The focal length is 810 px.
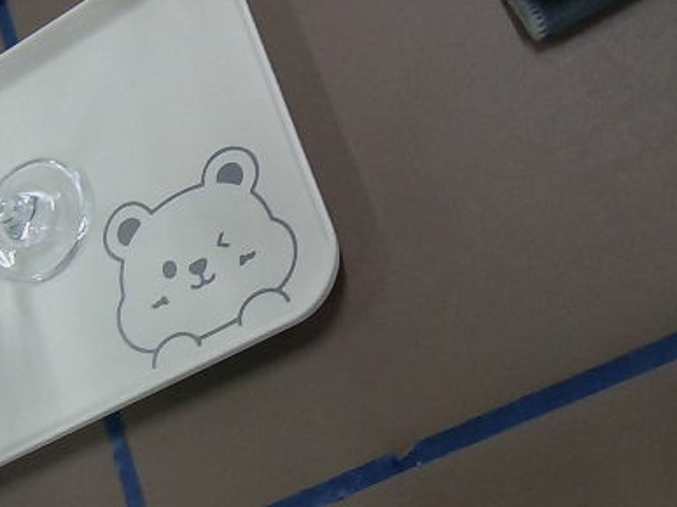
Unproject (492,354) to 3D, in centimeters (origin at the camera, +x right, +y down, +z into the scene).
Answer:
(6.5, 4.3, 34.1)

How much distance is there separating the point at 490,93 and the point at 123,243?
0.653 feet

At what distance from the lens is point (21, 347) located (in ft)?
1.405

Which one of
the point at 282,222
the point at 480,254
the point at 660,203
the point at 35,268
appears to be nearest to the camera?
the point at 660,203

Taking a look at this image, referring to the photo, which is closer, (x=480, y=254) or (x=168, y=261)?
(x=480, y=254)

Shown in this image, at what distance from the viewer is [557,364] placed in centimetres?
33.1

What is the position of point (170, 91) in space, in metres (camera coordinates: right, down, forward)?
(-0.089, -0.085, 0.435)

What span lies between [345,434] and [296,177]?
0.126 metres

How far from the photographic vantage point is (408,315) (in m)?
0.359

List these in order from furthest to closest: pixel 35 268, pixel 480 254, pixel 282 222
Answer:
pixel 35 268
pixel 282 222
pixel 480 254

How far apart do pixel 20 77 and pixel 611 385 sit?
14.37 inches

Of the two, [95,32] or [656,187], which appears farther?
[95,32]

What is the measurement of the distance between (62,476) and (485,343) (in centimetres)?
22.3

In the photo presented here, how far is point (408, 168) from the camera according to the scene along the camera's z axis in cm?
37.6

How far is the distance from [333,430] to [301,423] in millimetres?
16

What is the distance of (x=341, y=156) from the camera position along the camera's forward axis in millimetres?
390

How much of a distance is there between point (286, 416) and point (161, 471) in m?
0.069

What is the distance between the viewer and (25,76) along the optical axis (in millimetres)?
474

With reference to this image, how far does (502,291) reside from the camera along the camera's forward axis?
346mm

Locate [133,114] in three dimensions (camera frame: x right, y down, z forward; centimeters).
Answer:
(-11.0, -7.4, 44.0)

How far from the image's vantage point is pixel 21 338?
43.0cm

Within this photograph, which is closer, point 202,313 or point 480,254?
point 480,254

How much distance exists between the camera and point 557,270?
1.118 ft
